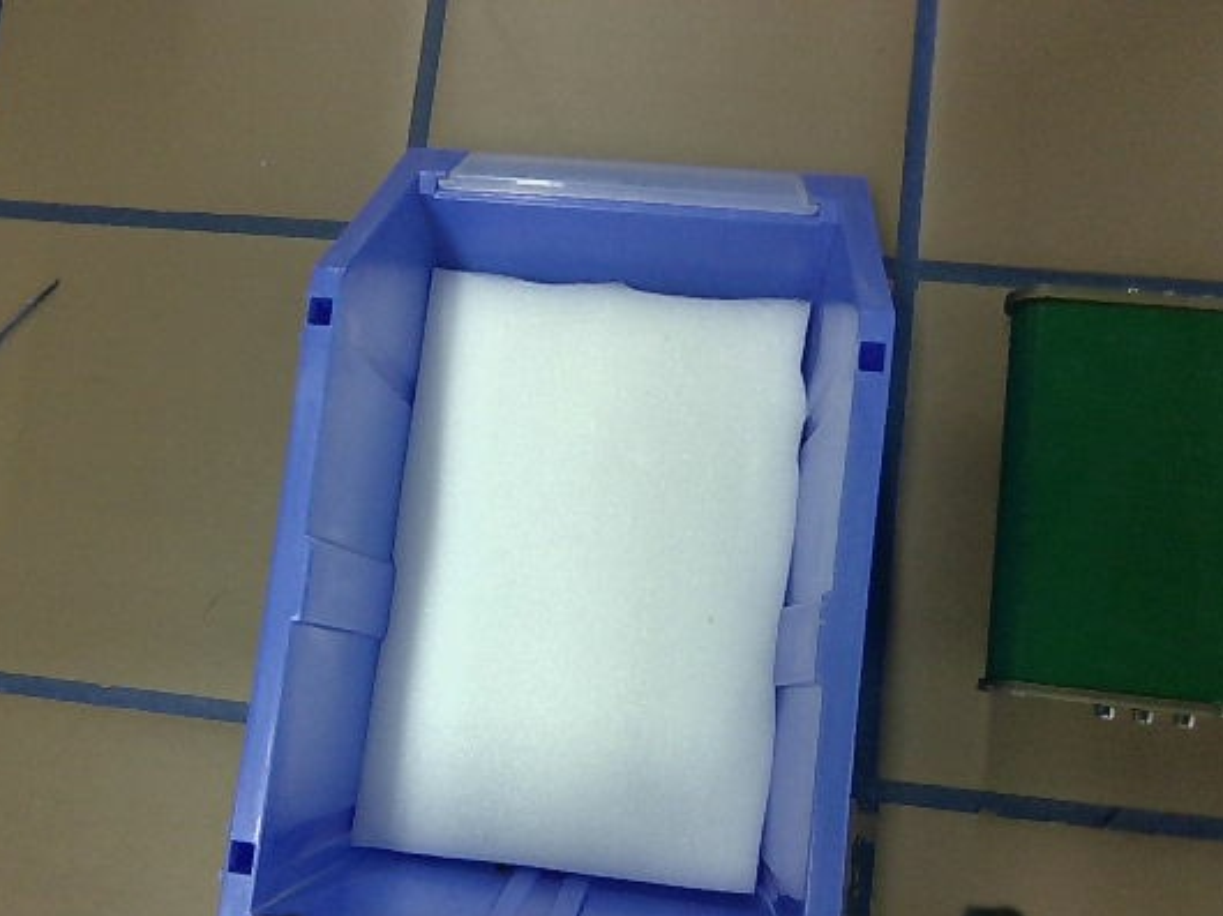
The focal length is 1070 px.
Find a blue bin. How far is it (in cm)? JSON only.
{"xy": [686, 231], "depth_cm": 45.4}
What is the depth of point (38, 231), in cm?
54.9
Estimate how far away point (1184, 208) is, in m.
0.486
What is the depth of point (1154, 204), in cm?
48.7
